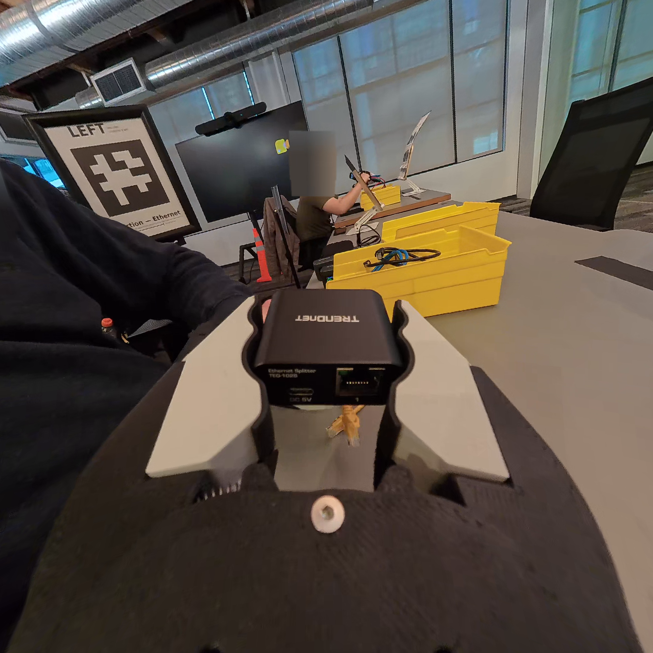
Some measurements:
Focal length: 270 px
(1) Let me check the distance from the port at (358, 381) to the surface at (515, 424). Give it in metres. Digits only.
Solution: 0.044
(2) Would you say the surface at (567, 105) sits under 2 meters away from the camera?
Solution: no
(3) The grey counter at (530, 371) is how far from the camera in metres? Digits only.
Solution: 0.313
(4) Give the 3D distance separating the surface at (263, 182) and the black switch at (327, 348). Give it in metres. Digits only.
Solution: 3.998
